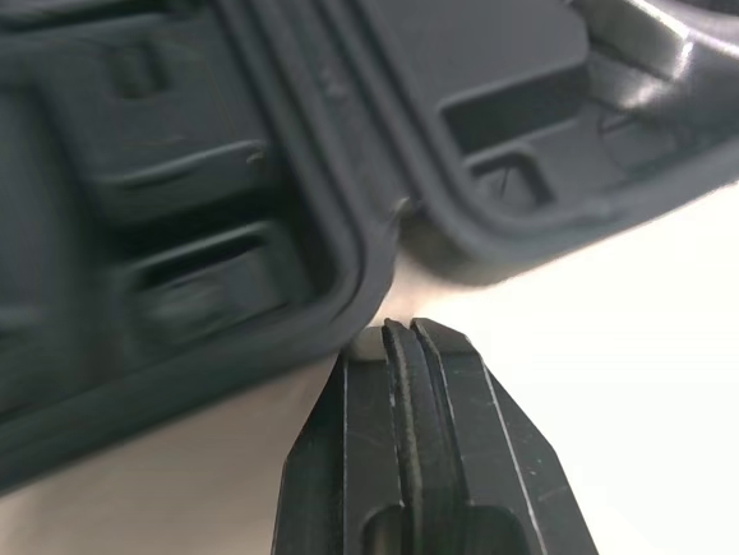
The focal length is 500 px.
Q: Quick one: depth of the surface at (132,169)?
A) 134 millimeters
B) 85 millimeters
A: B)
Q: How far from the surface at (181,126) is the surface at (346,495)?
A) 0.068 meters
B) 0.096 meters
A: A)
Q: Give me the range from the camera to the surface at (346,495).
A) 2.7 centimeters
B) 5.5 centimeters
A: B)
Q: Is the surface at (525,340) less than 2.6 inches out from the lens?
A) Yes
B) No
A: B)
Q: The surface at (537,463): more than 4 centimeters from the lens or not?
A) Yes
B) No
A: A)
